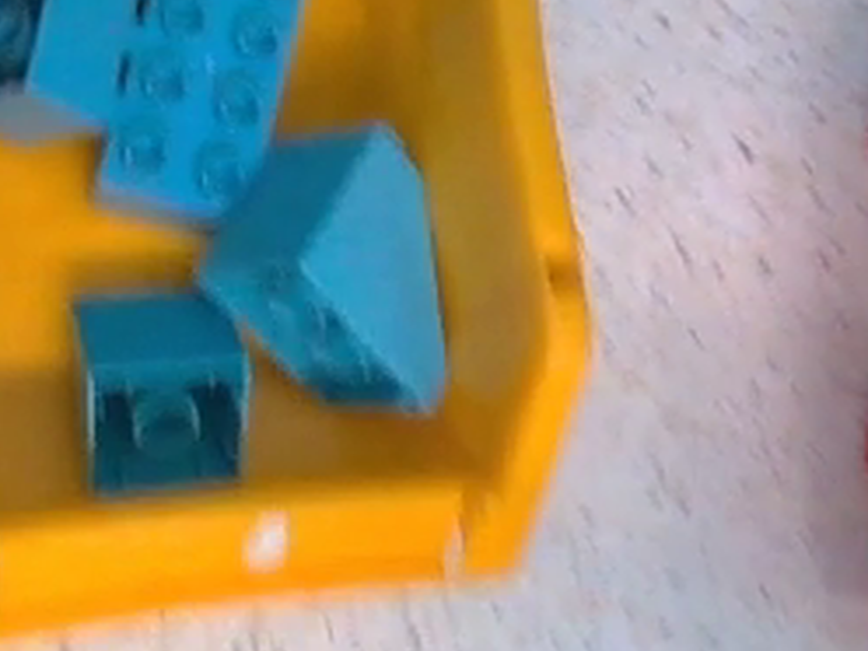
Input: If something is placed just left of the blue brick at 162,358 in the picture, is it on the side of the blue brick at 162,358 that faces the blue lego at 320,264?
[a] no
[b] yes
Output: a
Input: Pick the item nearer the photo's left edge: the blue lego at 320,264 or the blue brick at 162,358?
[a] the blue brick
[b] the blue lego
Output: a
